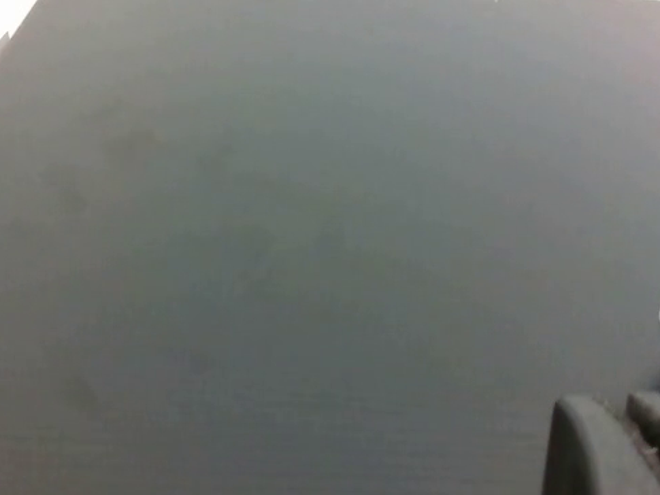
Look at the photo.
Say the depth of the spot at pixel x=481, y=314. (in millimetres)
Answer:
306 millimetres.
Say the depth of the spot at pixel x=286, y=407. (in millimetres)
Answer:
261 millimetres.
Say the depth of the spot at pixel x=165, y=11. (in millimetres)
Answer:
508 millimetres.
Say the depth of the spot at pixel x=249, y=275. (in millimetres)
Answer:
311 millimetres.
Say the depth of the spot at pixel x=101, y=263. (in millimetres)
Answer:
308 millimetres.
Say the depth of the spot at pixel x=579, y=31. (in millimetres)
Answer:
544 millimetres.
